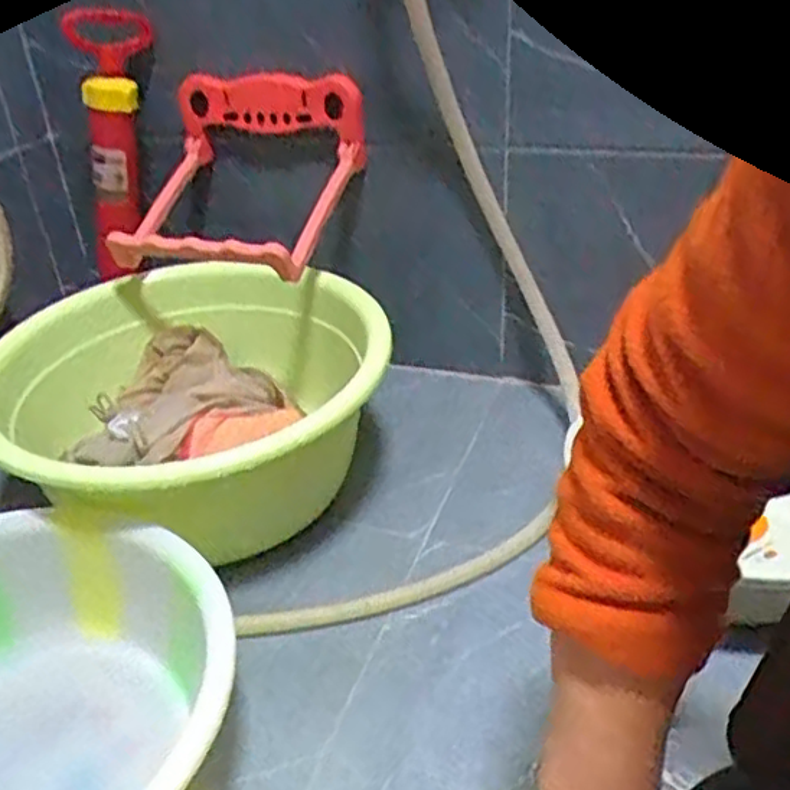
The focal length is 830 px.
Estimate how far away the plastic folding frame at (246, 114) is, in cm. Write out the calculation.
Edges: (115, 261), (357, 86)
Physical size: about 32.5 cm
Size in the image = sqrt((357 - 115)^2 + (261 - 86)^2) = 299 px
Depth = focal length * physical size / size in the image = 830 * 32.5 / 299 = 90.2 cm
